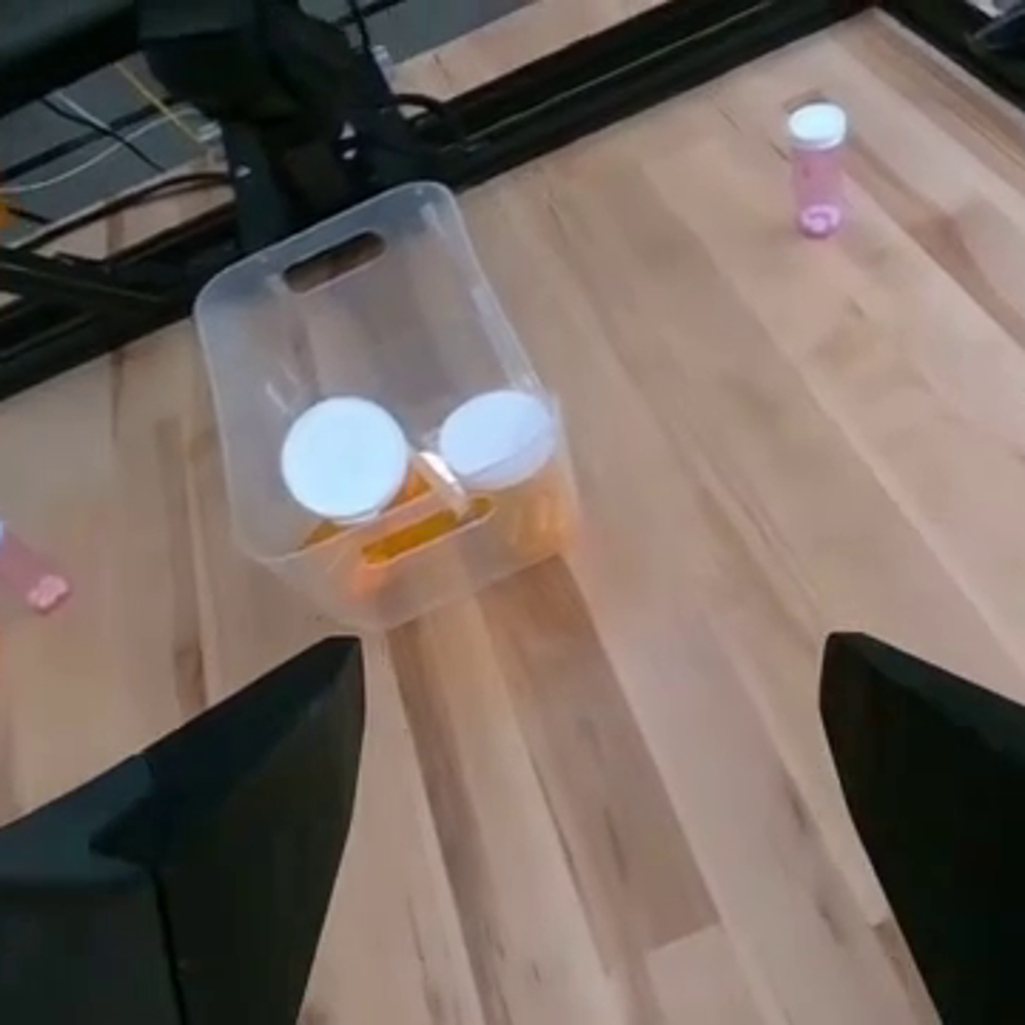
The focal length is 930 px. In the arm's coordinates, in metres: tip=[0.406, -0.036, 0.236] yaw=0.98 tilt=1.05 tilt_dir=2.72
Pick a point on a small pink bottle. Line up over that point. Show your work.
Small pink bottle: at (818, 123)
Spot straight below the gripper: (768, 1020)
Offset right in the picture ≈ 0.089 m
Offset up in the picture ≈ 0.366 m
Picture right, in the arm's axes = (cos(yaw), sin(yaw)) = (cos(0.98), sin(0.98)) = (0.557, 0.830)
Picture up, in the arm's axes = (-sin(yaw), cos(yaw)) = (-0.830, 0.557)
Move = offset right × picture right + offset up × picture up = 0.089 × (0.557, 0.830) + 0.366 × (-0.830, 0.557) = (-0.254, 0.278) m
Goal = tip + move = (0.406, -0.036) + (-0.254, 0.278) = (0.152, 0.242) m
Length of the move = √((-0.254)² + 0.278²) = 0.377 m
Already lined up (within 0.02 m)? 0.377 ≥ 0.02, so no
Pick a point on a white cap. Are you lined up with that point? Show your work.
White cap: at (343, 442)
Spot straight below the gripper: (768, 1020)
Offset right in the picture ≈ -0.113 m
Offset up in the picture ≈ 0.170 m
Picture right, in the arm's axes = (cos(yaw), sin(yaw)) = (cos(0.98), sin(0.98)) = (0.557, 0.830)
Picture up, in the arm's axes = (-sin(yaw), cos(yaw)) = (-0.830, 0.557)
Move = offset right × picture right + offset up × picture up = -0.113 × (0.557, 0.830) + 0.170 × (-0.830, 0.557) = (-0.204, 0.001) m
Goal = tip + move = (0.406, -0.036) + (-0.204, 0.001) = (0.202, -0.035) m
Length of the move = √((-0.204)² + 0.001²) = 0.204 m
Lined up (within 0.02 m)? 0.204 ≥ 0.02, so no
